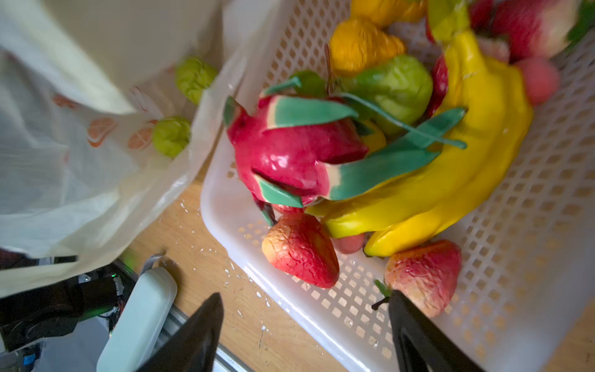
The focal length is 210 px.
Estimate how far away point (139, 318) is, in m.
0.334
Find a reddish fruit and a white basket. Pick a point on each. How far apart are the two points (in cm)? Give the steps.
Reddish fruit: at (298, 250), depth ≈ 15.9 cm
White basket: at (523, 293), depth ≈ 11.9 cm
Gap across the image ≈ 13.1 cm
Depth gap = 15.9 - 11.9 = 4.0 cm
Total distance = sqrt(gap across the image^2 + depth gap^2) = sqrt(13.1^2 + 4.0^2) = 13.7 cm
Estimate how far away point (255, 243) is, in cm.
19.6
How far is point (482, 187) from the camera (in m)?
0.169
